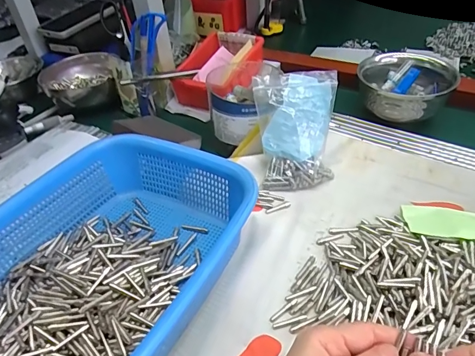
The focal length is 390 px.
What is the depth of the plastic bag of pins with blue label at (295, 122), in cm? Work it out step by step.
Opposite edges: (295, 72), (295, 190)
Physical size ~ 13.3 cm
Apparent size = 190 - 72 = 118 px
Depth = focal length * physical size / apparent size = 390 * 13.3 / 118 = 44.0 cm
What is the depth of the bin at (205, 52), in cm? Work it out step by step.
Opposite edges: (181, 104), (256, 35)
Physical size ~ 16.2 cm
Apparent size = sqrt((256 - 181)**2 + (104 - 35)**2) = 102 px
Depth = focal length * physical size / apparent size = 390 * 16.2 / 102 = 61.9 cm
